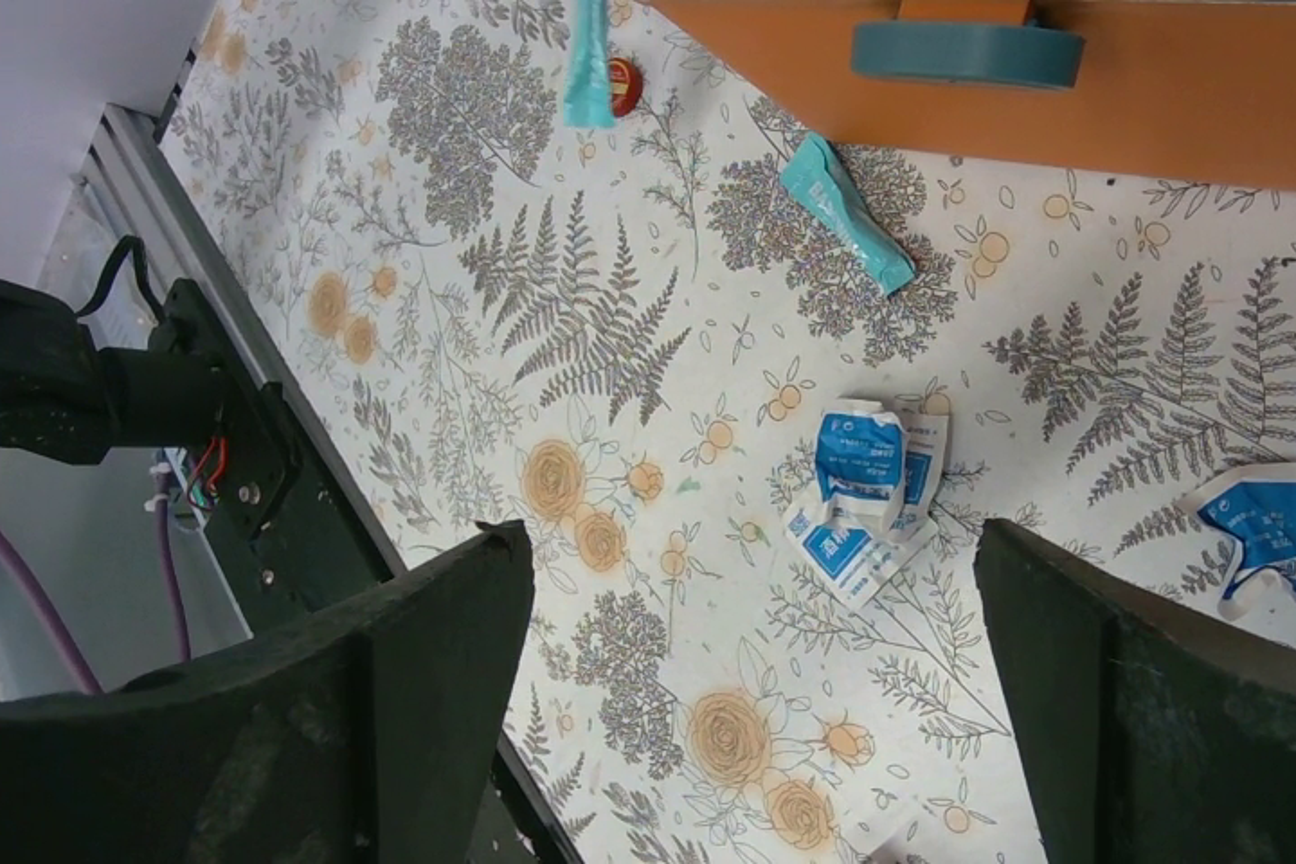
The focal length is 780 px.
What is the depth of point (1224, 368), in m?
0.242
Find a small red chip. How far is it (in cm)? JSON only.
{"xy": [625, 80], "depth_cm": 35.6}
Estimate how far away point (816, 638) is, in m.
0.310
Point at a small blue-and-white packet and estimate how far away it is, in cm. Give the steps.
Location: (1273, 503)
Edges: (1255, 464), (1270, 588)
Span in pixels = sqrt((1270 - 1255)**2 + (588 - 464)**2) = 125 px
True span ~ 3.7 cm
Depth = focal length * true span / span in pixels = 780 * 3.7 / 125 = 23.1 cm
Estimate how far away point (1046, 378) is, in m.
0.268
